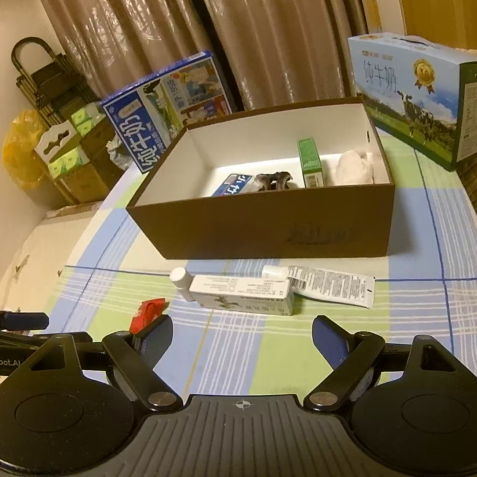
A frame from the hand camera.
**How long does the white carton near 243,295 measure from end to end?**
5.3 inches.

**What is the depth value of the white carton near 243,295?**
12.4 inches.

